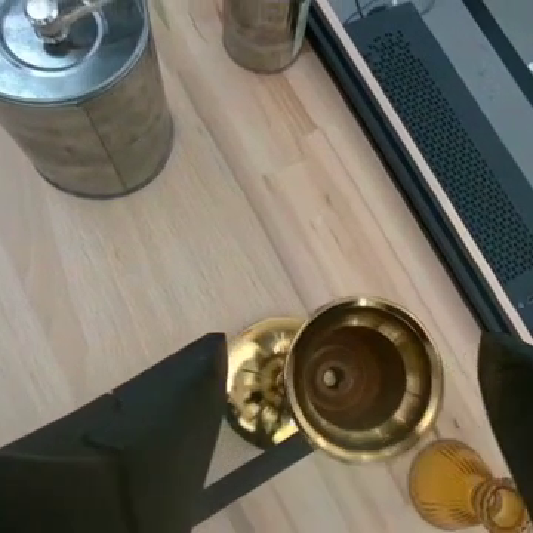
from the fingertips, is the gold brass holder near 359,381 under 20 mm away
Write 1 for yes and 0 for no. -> 1
